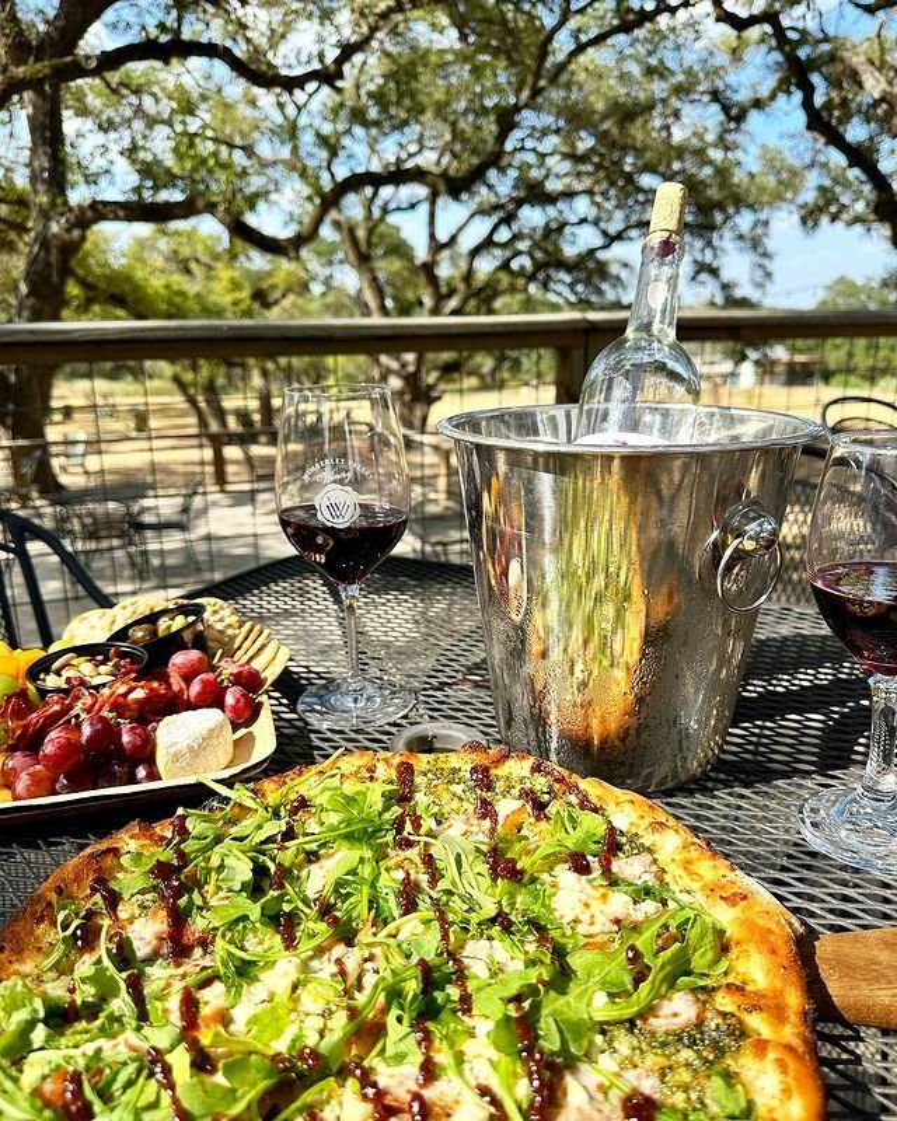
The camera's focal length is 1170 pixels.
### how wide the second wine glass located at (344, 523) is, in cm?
It measures about 7.2 cm.

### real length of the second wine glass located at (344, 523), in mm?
My estimate is 199 mm.

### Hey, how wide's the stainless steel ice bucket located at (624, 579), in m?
roughly 0.181 m

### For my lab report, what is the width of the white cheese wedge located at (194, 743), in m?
roughly 0.039 m

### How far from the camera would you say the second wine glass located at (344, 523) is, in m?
Estimated at 0.668 m.

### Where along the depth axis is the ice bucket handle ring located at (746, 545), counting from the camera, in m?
Roughly 0.556 m from the viewpoint.

